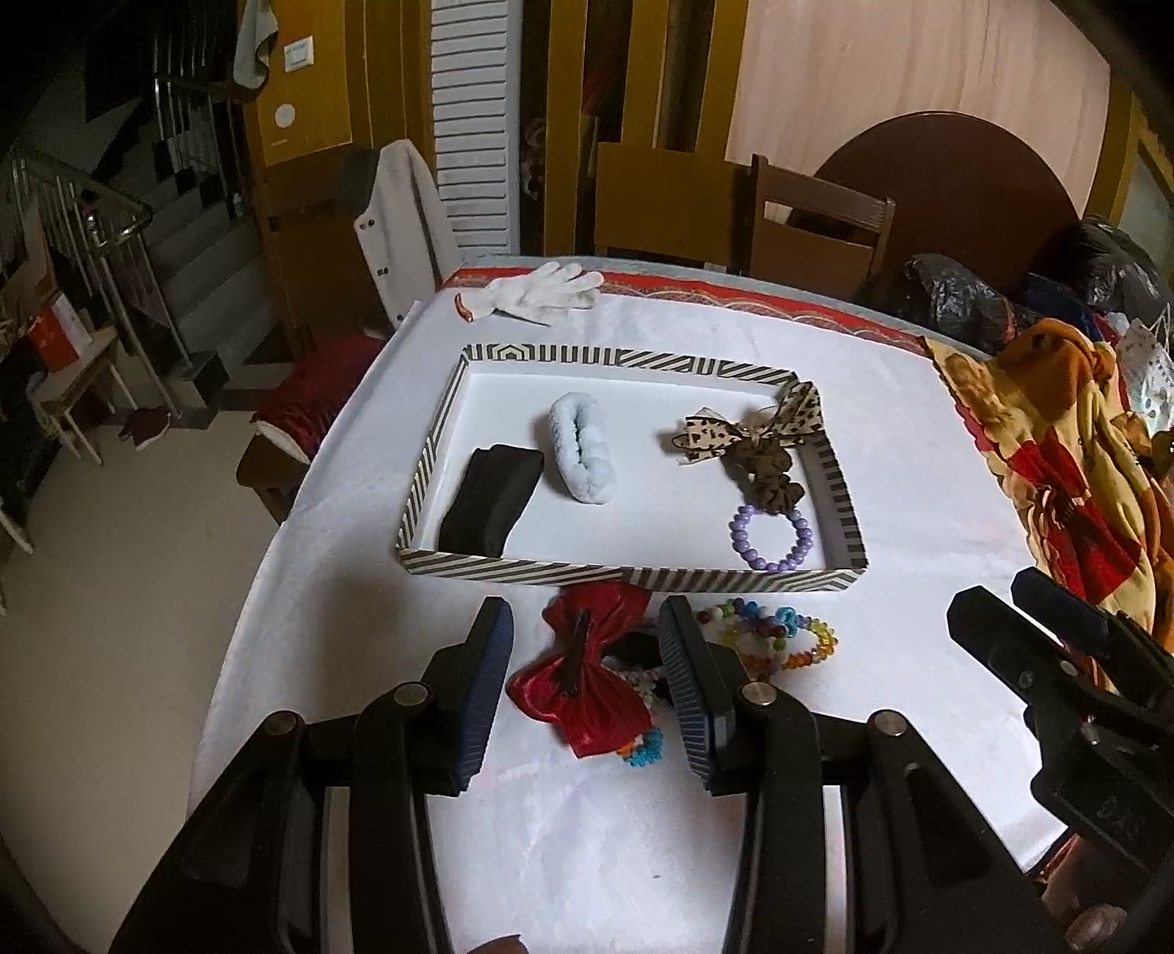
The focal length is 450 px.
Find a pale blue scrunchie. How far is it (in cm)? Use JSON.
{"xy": [585, 456], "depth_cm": 32.0}
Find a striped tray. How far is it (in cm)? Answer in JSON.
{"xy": [631, 576], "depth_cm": 27.9}
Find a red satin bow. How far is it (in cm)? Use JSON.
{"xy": [587, 671], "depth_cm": 24.1}
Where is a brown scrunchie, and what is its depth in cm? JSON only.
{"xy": [756, 444], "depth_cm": 37.0}
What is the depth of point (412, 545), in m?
0.294
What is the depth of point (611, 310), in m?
0.526
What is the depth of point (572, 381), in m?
0.429
